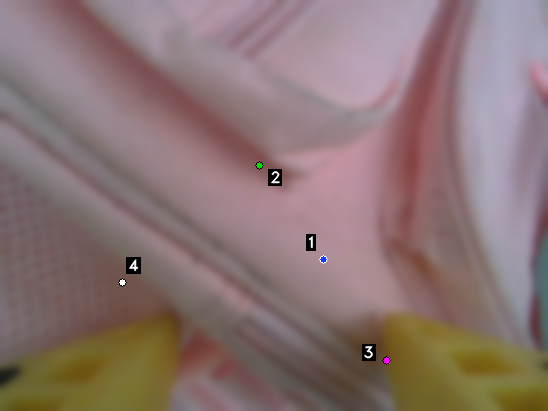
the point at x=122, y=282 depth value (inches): 3
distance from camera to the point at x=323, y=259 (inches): 4
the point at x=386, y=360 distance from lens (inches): 4
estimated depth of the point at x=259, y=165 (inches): 3
